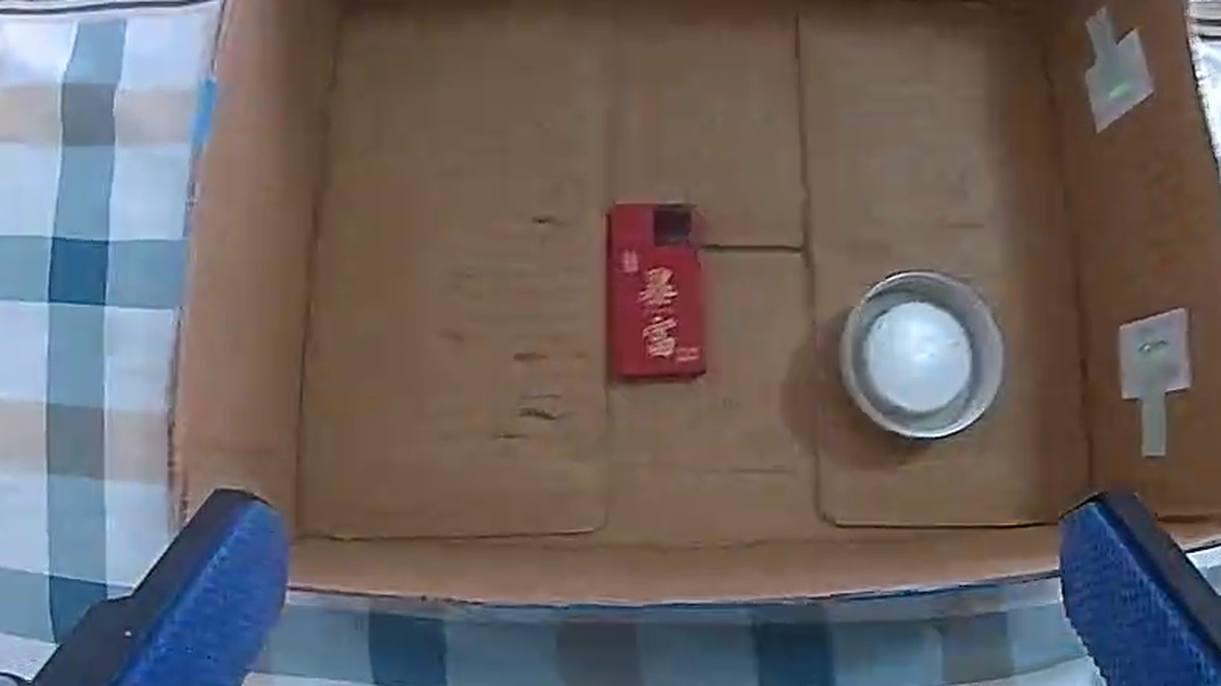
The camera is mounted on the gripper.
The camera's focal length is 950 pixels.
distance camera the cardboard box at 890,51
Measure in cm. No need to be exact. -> 42 cm or so.
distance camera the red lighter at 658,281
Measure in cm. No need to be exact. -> 37 cm or so.
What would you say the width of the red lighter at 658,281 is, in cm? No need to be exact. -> Something like 4 cm.
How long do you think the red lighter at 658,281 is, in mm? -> Roughly 69 mm.
